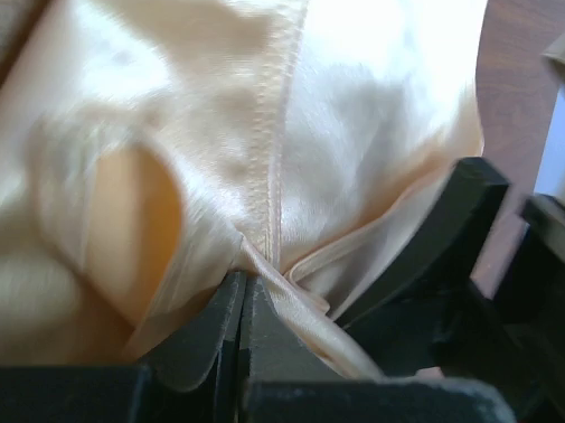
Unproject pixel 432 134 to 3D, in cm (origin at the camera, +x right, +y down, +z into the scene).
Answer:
(7.4, -3.8, 21.8)

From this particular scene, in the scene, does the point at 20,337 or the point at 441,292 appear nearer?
the point at 20,337

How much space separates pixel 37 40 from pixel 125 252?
54mm

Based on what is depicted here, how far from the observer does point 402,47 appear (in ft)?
0.620

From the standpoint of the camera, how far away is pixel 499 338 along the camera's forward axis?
157mm

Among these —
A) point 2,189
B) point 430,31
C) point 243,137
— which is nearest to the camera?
point 2,189

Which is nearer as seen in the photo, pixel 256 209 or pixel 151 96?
pixel 151 96

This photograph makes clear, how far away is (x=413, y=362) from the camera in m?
0.192

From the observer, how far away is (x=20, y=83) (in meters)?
0.087

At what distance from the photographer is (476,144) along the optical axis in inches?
9.49

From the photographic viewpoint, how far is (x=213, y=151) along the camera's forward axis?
0.430ft

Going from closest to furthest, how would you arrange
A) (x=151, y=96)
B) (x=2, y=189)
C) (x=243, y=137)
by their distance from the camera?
1. (x=2, y=189)
2. (x=151, y=96)
3. (x=243, y=137)

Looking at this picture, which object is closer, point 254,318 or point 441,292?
point 254,318

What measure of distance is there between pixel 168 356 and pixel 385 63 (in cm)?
15.0

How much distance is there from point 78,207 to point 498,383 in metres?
0.151

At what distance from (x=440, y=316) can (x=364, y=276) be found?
37 millimetres

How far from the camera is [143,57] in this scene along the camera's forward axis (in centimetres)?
11.1

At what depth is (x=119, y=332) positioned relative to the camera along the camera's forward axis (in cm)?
12.0

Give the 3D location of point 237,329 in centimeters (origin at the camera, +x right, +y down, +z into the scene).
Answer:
(-1.0, 2.6, 9.6)

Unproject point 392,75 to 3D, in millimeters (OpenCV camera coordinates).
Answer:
(47, -58, 188)

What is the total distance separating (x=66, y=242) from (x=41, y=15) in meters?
0.050

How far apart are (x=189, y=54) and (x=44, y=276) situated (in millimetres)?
70

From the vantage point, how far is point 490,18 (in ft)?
0.926
